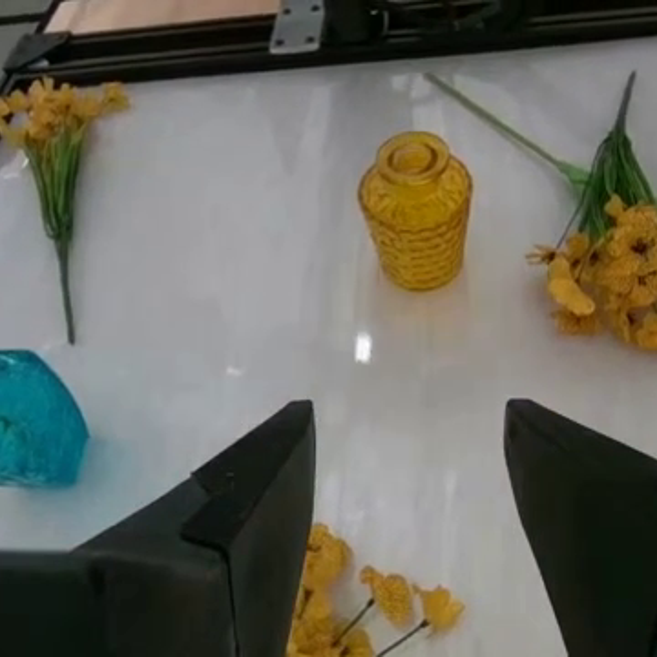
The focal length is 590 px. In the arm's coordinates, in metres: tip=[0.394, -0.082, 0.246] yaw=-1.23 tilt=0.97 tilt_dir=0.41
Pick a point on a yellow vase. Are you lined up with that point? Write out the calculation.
Yellow vase: pixel (417, 208)
Where the gripper would land if it went straight down: (426, 639)
Offset right in the image ≈ 0.011 m
Offset up in the image ≈ 0.220 m
Image right, in the arm's axes = (cos(yaw), sin(yaw)) = (cos(-1.23), sin(-1.23)) = (0.334, -0.942)
Image up, in the arm's axes = (-sin(yaw), cos(yaw)) = (0.942, 0.334)
Move = offset right × image right + offset up × image up = 0.011 × (0.334, -0.942) + 0.220 × (0.942, 0.334) = (0.211, 0.063) m
Target = tip + move = (0.394, -0.082) + (0.211, 0.063) = (0.605, -0.019) m
Distance to move = √(0.211² + 0.063²) = 0.220 m
Lined up (within 0.02 m)? 0.220 ≥ 0.02, so no
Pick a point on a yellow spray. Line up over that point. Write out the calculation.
Yellow spray: pixel (391, 597)
Where the gripper would land if it went straight down: (426, 639)
Offset right in the image ≈ -0.017 m
Offset up in the image ≈ 0.017 m
Image right, in the arm's axes = (cos(yaw), sin(yaw)) = (cos(-1.23), sin(-1.23)) = (0.334, -0.942)
Image up, in the arm's axes = (-sin(yaw), cos(yaw)) = (0.942, 0.334)
Move = offset right × image right + offset up × image up = -0.017 × (0.334, -0.942) + 0.017 × (0.942, 0.334) = (0.010, 0.022) m
Target = tip + move = (0.394, -0.082) + (0.010, 0.022) = (0.404, -0.060) m
Distance to move = √(0.010² + 0.022²) = 0.024 m
Lined up before the move (within 0.02 m)? 0.024 ≥ 0.02, so no
